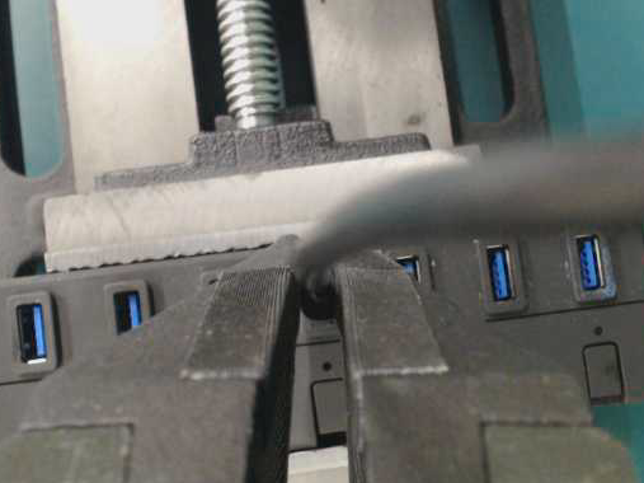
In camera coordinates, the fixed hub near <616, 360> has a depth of 18.2cm.
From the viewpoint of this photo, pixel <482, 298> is 18.5cm away.
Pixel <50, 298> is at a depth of 17.6cm.
